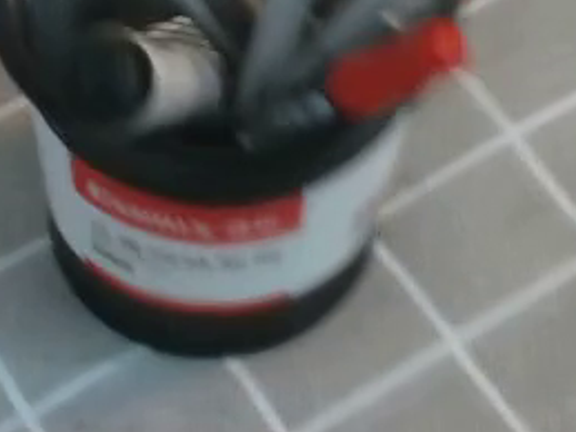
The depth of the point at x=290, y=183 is 24.6 cm.
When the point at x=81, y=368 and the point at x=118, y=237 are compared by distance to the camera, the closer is the point at x=118, y=237.
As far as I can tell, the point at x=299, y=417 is 31.2 cm from the camera.
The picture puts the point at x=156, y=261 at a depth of 27.5 cm.
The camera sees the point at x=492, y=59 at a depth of 36.0 cm.
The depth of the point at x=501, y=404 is 31.7 cm.
